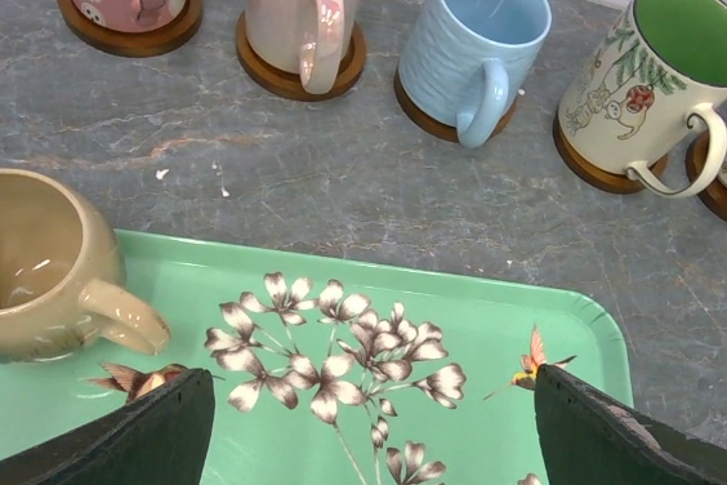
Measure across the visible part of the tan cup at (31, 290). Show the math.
Actual size ≈ 10.0 cm
Edges: (24, 171), (36, 360)
Size in pixels = √((36 - 24)² + (360 - 171)²) = 189 px
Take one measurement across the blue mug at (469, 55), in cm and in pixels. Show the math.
Actual size ≈ 9.3 cm
Edges: (413, 28), (523, 81)
Size in pixels = √((523 - 413)² + (81 - 28)²) = 122 px
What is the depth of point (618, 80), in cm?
41.7
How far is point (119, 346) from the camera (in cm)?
35.3
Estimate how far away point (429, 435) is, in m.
0.375
